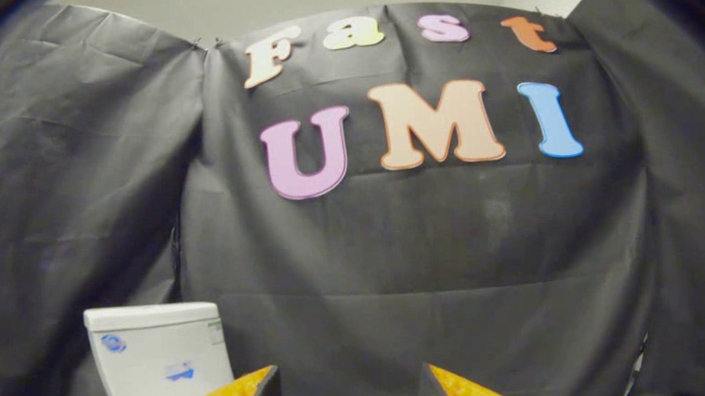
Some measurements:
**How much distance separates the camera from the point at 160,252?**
The point at 160,252 sits about 812 millimetres away.

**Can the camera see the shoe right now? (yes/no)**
No.

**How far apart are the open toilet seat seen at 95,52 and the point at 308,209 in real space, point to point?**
I don't see any open toilet seat in this image.

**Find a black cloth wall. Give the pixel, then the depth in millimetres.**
449,280, 673 millimetres

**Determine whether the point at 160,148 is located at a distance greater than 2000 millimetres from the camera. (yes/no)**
No.

